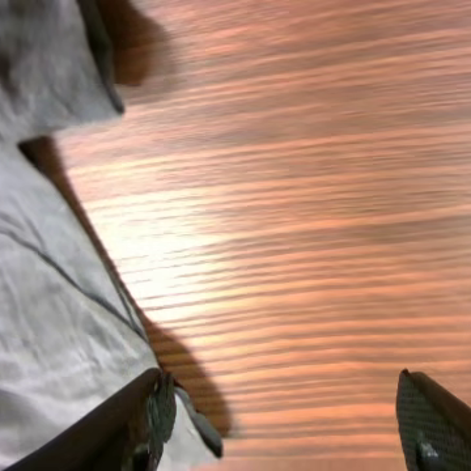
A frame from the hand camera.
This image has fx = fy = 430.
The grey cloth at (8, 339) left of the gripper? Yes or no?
Yes.
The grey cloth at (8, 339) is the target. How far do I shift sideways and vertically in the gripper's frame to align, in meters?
0.129 meters left, 0.055 meters down.
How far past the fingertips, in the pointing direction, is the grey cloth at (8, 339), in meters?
0.085 meters.
